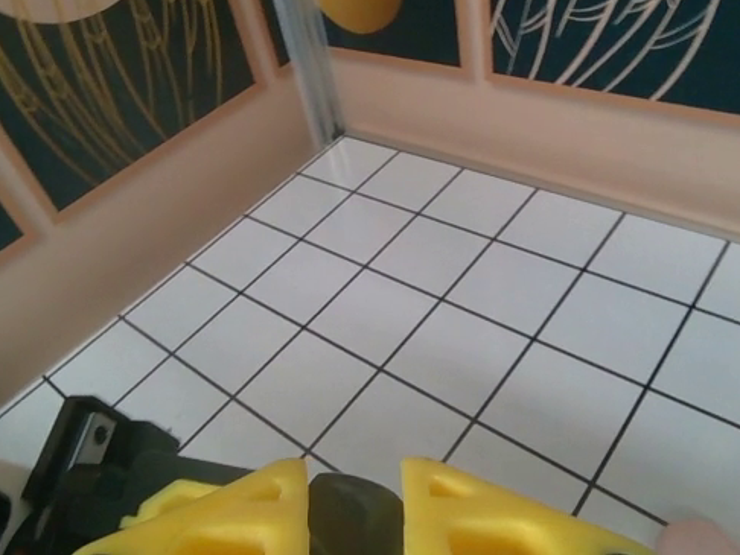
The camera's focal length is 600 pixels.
### The spot at pixel (302, 329) and the spot at pixel (682, 111): distance? [mm] Roughly is fine.
422 millimetres

### Quick one: depth of the spot at pixel (512, 429)? [mm] Roughly is fine.
489 millimetres

### How far is the spot at pixel (302, 329) from me, looking through this camera? [mm] Roughly is fine.
609 millimetres

### How far is it from the spot at pixel (536, 423) over to the spot at pixel (555, 134)? [mm] Roughly is fine.
348 millimetres

### If you measured from the camera, would the spot at pixel (188, 554) or the spot at pixel (682, 111) be closer?
the spot at pixel (188, 554)

